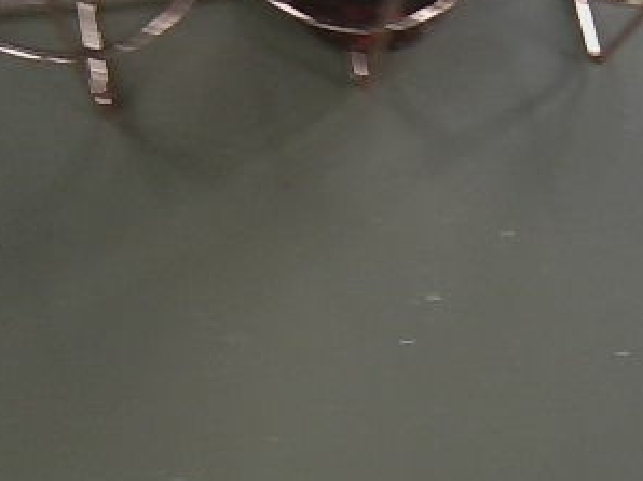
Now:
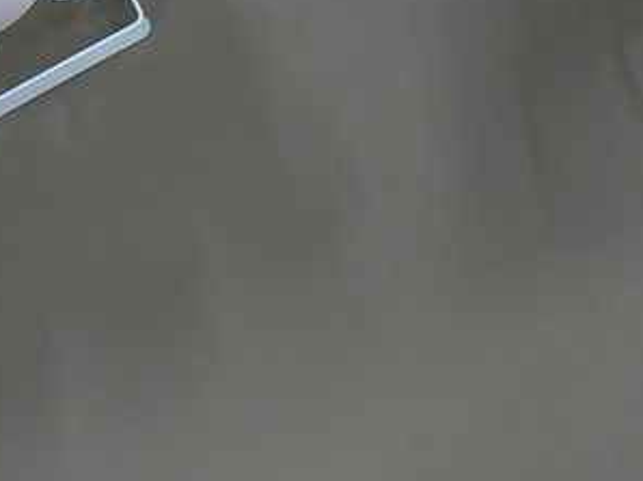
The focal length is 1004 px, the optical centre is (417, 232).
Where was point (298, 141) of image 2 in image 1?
out of view
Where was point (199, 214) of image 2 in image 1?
out of view
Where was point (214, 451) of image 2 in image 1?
out of view
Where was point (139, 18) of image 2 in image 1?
out of view
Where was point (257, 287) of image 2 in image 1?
out of view
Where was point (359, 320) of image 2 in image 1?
out of view
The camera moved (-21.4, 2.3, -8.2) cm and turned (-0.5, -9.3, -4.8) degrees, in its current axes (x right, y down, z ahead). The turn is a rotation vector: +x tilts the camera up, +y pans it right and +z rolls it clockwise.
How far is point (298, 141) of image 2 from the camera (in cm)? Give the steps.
In image 1: out of view, so can't triangulate
Estimated depth: about 41.8 cm
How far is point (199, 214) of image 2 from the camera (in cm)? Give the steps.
In image 1: out of view, so can't triangulate
Estimated depth: about 41.2 cm
